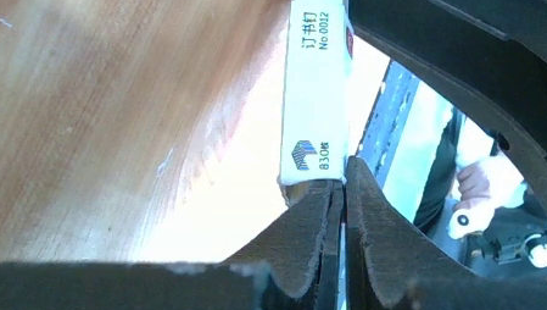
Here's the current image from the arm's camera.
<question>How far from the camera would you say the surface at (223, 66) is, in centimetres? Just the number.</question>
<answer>14</answer>
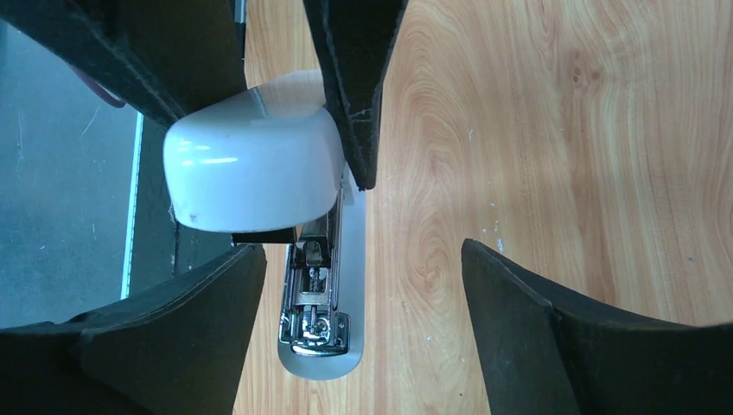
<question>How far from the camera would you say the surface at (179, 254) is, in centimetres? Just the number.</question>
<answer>33</answer>
